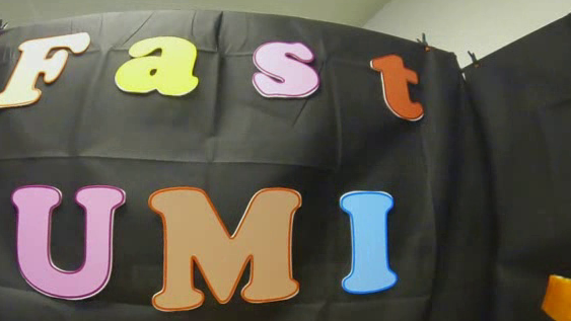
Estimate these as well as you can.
Operator: How far is the spot at (493,125) from where the picture was taken in inches? Leave out the unit.
Robot: 28.3
Operator: What's the straight distance from the spot at (18,39) over to the spot at (291,230) in inches? Leave out the unit.
Robot: 44.6
Operator: In this picture, how far from the camera is the spot at (273,58) in inches? Leave out the unit.
Robot: 33.9
